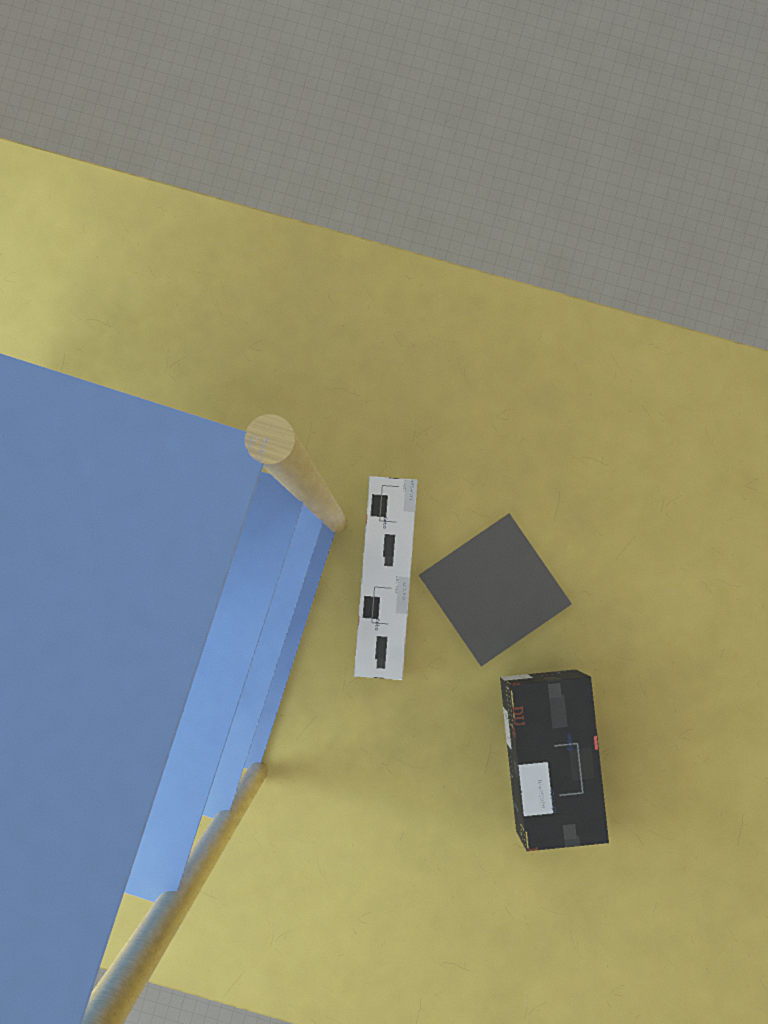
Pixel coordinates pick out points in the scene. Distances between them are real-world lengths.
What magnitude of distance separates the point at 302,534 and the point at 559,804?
13.66 inches

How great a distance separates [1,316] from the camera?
1.153 metres

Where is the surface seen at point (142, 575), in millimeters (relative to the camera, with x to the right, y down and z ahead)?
(-88, 23, 442)

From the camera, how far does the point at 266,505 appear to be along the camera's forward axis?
674 mm

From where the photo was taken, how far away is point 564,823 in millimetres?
1045

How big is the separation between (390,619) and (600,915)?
1.111 ft

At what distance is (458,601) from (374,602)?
0.278ft

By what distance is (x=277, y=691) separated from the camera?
44.38 inches

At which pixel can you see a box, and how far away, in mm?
(385, 578), 1104 mm

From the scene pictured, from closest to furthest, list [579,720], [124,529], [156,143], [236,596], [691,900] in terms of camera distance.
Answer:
[124,529] → [236,596] → [579,720] → [691,900] → [156,143]

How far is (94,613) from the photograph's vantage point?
44.1 centimetres

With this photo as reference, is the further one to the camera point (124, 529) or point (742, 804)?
point (742, 804)

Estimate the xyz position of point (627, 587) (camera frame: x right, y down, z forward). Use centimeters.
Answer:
(22.9, 7.1, 114.0)

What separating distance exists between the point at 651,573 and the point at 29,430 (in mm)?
799

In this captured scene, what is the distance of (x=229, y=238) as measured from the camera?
45.57 inches

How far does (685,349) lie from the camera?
3.781ft

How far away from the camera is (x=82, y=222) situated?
45.59 inches

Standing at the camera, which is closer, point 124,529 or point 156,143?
point 124,529
